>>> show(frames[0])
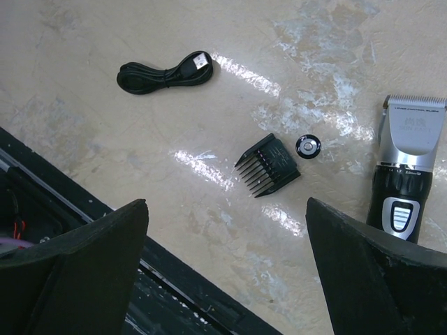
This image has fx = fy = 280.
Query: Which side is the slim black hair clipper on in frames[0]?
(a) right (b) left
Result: (a) right
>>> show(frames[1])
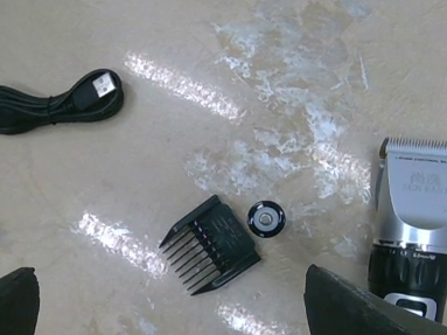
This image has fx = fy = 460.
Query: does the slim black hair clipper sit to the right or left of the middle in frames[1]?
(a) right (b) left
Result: (a) right
